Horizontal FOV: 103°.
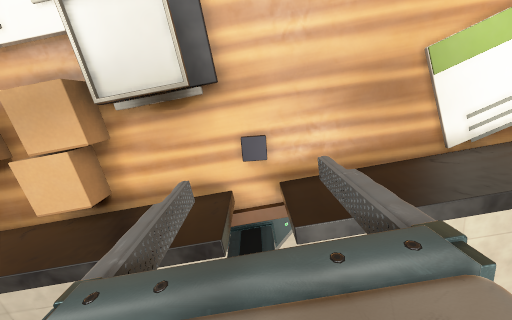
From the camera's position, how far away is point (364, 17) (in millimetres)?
348

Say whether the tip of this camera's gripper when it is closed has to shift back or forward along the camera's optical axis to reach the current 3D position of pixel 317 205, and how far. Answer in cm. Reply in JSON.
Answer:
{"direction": "forward", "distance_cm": 11.0}

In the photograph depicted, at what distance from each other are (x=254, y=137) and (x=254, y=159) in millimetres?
43

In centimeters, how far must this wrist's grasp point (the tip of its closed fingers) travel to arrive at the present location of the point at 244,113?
21.2

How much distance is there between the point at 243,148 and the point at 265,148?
0.04m

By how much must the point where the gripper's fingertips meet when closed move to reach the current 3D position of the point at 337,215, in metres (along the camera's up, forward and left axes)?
(-0.057, 0.077, -0.114)

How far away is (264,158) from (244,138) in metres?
0.06

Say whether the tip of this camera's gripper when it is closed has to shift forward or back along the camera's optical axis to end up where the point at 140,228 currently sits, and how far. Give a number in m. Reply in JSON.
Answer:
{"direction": "back", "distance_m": 0.079}

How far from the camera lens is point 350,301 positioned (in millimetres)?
51

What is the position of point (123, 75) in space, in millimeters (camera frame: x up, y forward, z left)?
(128, 311, 201)

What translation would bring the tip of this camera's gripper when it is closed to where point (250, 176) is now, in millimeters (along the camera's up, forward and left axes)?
(-14, 218, 10)

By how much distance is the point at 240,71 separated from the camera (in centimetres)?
36.8

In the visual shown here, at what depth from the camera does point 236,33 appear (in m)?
0.35

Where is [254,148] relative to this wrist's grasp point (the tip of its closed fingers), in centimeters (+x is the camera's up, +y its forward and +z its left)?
(4.2, 18.9, 0.2)

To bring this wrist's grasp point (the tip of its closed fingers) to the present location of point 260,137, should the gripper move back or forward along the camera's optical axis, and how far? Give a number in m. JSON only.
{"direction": "forward", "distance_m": 0.183}

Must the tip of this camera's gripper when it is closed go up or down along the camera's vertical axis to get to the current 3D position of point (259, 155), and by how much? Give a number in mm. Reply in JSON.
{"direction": "up", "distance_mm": 29}

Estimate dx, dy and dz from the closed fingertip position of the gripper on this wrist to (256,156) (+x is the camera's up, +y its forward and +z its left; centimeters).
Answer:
(2.7, 19.3, -0.2)

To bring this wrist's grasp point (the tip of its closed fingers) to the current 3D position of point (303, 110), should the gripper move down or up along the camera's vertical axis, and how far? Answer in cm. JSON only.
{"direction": "up", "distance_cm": 11.4}

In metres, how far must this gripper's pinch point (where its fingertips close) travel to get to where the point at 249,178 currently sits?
0.22

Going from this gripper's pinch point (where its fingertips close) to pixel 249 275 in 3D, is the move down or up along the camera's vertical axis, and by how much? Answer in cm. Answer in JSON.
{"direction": "down", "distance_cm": 1.7}
